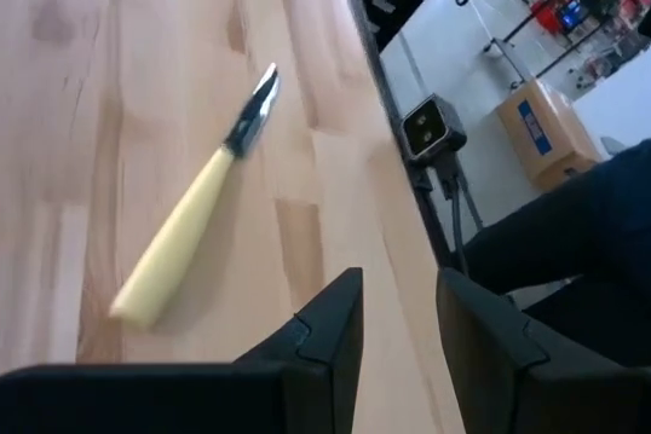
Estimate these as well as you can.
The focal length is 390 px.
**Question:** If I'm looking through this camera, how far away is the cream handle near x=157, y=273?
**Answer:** about 16.7 centimeters

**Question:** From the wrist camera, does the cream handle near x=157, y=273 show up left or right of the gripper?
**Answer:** left

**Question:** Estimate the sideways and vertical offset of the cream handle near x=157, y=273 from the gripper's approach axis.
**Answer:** left 10.1 centimeters, then down 2.3 centimeters

